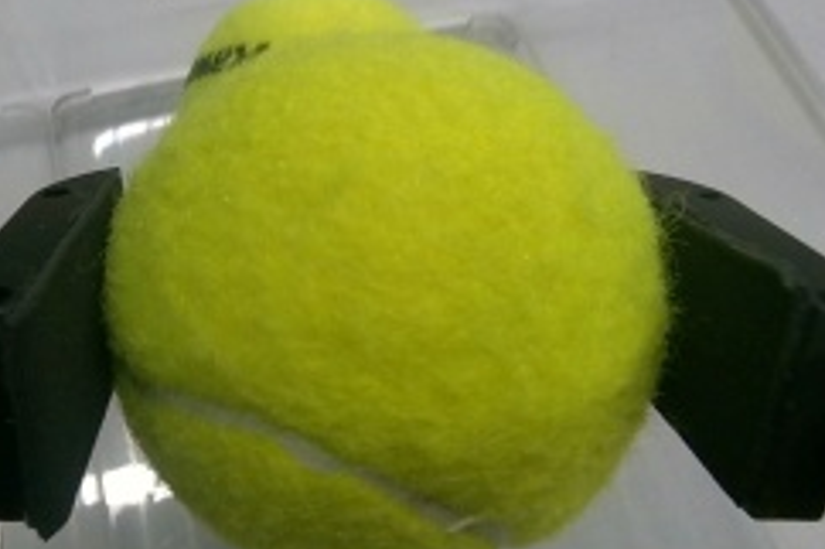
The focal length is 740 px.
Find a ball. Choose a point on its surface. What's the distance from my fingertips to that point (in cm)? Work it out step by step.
Where the fingertips would meet: at (356, 254), depth ≈ 10.8 cm
Ball: at (386, 308), depth ≈ 7.6 cm
Ahead = object depth - fingertip depth = 7.6 - 10.8 = -3.2 cm
Right of the fingertips ≈ 0.2 cm
Down from the fingertips ≈ 0.7 cm
Distance = √(ahead² + right² + down²) = √((-3.2)² + 0.2² + 0.7²) = 3.3 cm
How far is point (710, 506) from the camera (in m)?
0.18
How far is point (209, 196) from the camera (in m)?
0.08
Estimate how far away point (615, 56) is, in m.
0.20
